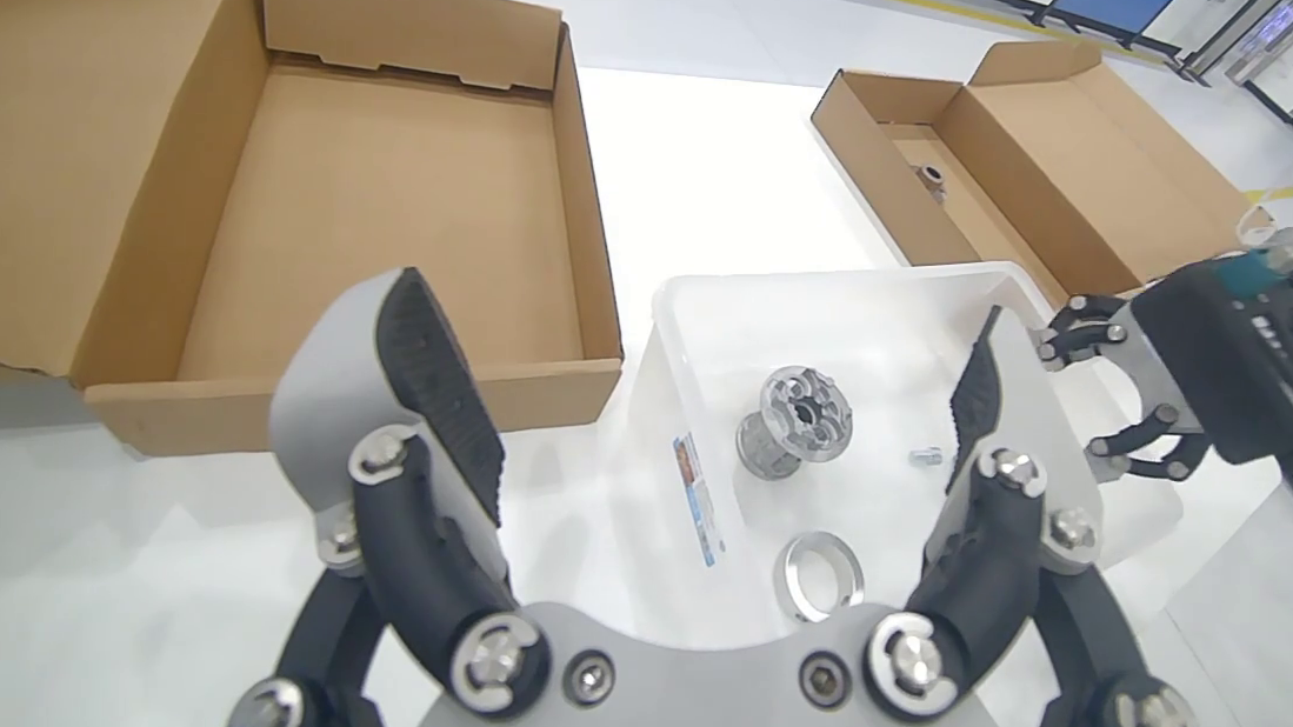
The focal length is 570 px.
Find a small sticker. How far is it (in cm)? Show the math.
Location: (697, 492)
Edge pixels: (680, 436), (717, 562)
Size in pixels = √((717 − 680)² + (562 − 436)²) = 131 px
Real size ≈ 5.9 cm
Distance = focal length × real size / size in pixels = 570 × 5.9 / 131 = 25.7 cm
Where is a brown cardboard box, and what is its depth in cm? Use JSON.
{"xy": [162, 186], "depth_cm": 27.5}
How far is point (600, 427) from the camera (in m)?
0.335
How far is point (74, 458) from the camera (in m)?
0.243
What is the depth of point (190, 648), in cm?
22.1
